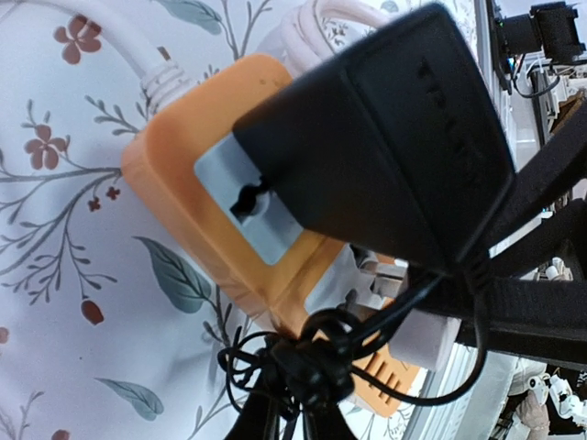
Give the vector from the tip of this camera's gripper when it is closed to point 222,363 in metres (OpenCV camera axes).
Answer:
(-0.025, 0.002, 0.011)

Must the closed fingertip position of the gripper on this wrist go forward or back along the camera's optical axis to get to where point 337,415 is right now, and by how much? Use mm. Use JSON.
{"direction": "back", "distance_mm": 29}

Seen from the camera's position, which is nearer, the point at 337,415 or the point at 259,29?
the point at 337,415

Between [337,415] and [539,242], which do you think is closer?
[337,415]

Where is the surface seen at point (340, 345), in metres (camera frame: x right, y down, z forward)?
(0.012, 0.030, 0.068)

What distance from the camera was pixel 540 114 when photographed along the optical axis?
0.588 meters

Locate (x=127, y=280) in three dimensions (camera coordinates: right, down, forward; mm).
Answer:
(-50, 20, 85)

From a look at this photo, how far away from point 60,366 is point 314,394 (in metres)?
0.076

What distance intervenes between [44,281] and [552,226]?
16.7cm

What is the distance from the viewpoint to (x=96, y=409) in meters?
0.076

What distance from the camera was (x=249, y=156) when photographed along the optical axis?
76 millimetres

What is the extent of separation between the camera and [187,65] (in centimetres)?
9.4

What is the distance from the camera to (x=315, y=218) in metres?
0.072

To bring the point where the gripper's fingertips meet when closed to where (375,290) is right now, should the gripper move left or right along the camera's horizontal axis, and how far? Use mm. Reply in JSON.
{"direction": "right", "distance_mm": 30}

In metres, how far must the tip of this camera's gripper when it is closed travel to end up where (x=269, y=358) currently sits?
0.022

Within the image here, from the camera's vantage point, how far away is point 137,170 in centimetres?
7.0

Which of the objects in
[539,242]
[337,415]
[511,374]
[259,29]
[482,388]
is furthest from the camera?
[511,374]

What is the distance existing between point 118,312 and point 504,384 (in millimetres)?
705

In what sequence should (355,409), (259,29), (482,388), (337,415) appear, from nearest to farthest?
(337,415), (259,29), (355,409), (482,388)

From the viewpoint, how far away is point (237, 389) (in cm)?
10.9

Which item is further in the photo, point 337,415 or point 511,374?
point 511,374

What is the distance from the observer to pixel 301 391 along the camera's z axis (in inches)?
2.63

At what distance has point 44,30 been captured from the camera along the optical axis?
0.063m

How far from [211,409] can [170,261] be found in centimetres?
6.1

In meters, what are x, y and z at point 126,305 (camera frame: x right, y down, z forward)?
(-0.051, 0.028, 0.085)

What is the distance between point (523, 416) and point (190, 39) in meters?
1.147

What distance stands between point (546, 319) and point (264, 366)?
7.1 cm
